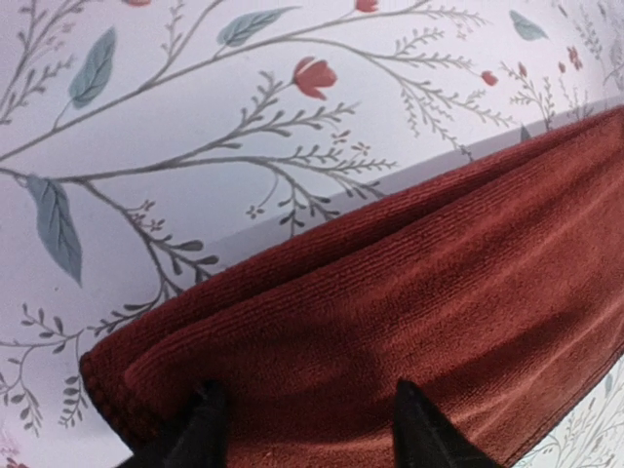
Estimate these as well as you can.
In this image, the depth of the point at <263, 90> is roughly 10.0 centimeters.
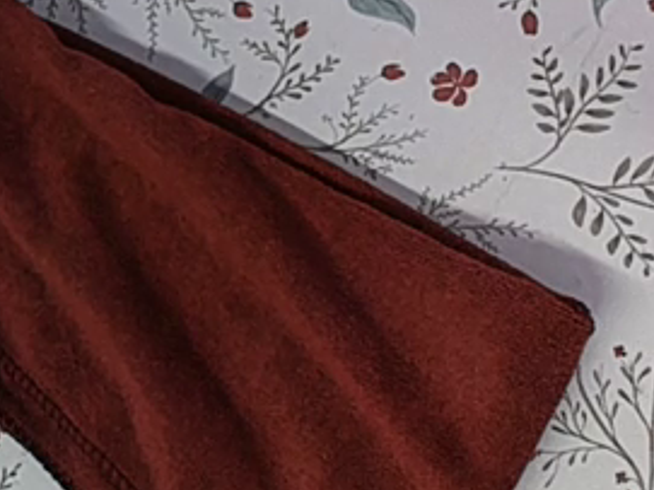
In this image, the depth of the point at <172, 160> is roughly 29.4 centimeters.
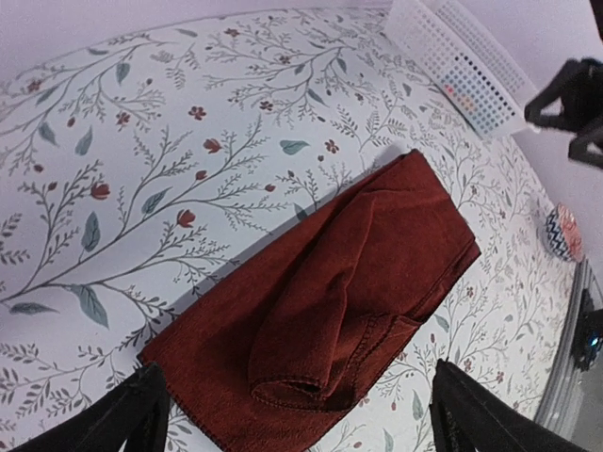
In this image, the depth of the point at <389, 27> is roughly 47.9 centimeters.
